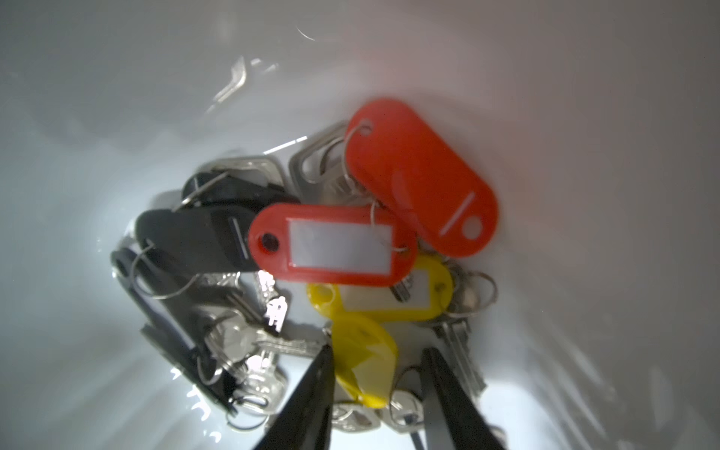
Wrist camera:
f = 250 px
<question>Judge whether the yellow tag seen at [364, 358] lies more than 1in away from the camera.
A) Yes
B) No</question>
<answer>A) Yes</answer>
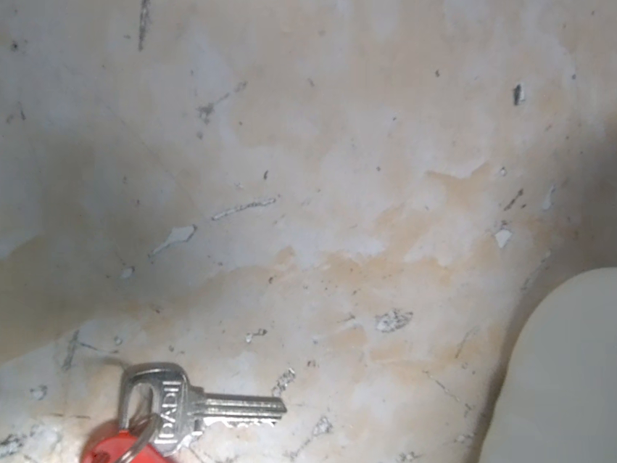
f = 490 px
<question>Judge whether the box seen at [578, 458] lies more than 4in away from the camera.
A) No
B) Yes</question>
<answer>B) Yes</answer>
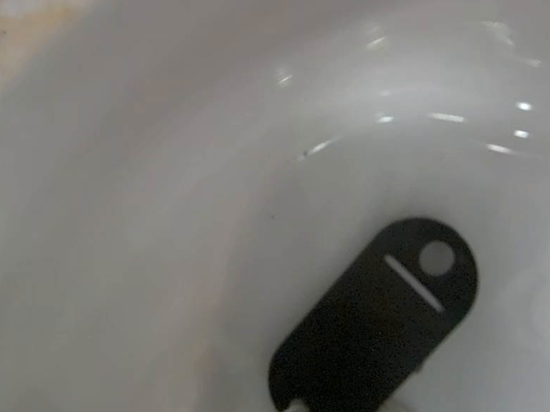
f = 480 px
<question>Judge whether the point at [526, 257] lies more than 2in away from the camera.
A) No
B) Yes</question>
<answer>B) Yes</answer>
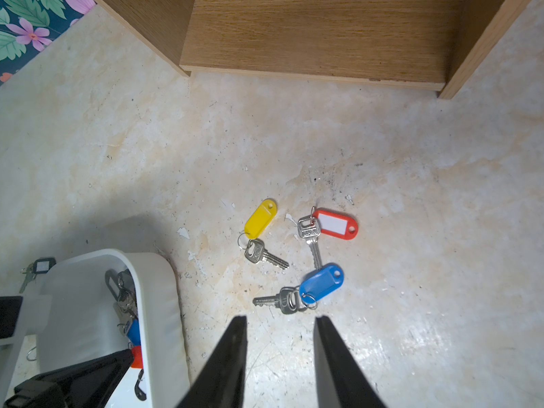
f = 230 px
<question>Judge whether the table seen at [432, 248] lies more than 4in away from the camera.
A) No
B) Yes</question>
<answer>B) Yes</answer>
